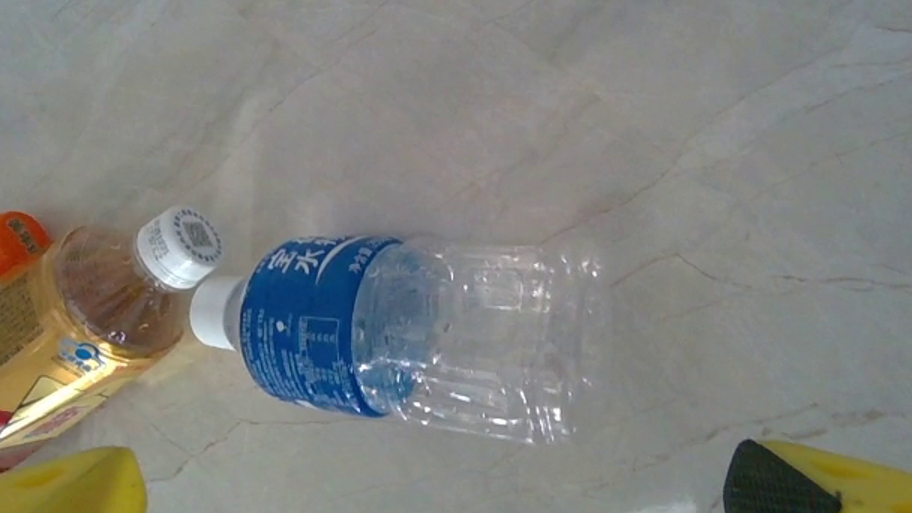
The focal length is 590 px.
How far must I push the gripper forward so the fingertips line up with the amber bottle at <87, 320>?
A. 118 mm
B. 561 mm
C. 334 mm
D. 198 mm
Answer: A.
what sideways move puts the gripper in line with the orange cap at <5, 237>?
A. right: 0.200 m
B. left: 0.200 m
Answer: B.
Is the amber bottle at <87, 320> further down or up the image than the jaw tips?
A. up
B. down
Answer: A.
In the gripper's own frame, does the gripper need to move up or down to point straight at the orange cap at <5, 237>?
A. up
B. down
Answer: B.
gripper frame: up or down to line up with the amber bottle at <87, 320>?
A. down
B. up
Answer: A.
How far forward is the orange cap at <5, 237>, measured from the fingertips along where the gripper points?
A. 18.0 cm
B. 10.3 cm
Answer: A.
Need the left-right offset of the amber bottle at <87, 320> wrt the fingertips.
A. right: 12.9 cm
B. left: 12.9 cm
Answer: B.
